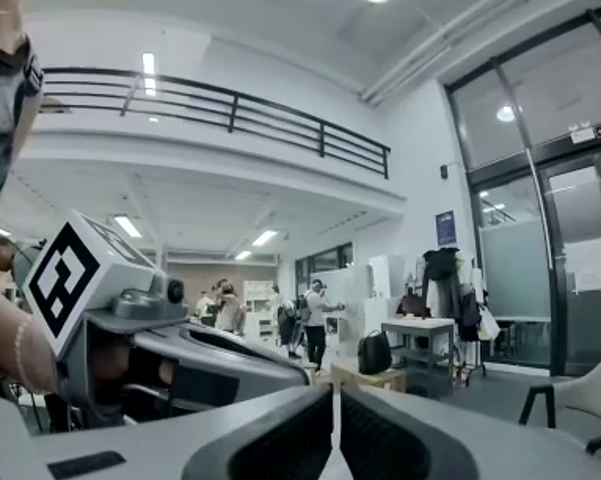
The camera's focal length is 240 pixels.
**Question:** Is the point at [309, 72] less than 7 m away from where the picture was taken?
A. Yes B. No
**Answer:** A

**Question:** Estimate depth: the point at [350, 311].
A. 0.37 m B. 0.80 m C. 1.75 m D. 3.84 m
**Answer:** D

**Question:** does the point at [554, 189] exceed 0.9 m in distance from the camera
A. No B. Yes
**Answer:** B

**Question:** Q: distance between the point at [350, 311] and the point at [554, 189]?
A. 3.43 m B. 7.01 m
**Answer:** A

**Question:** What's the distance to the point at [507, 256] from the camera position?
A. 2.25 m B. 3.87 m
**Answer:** A

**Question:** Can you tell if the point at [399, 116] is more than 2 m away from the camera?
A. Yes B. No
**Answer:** A

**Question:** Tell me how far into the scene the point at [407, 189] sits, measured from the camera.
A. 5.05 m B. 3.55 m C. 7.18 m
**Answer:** B

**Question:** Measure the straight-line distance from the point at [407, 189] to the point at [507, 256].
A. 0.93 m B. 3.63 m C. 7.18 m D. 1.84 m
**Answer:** D

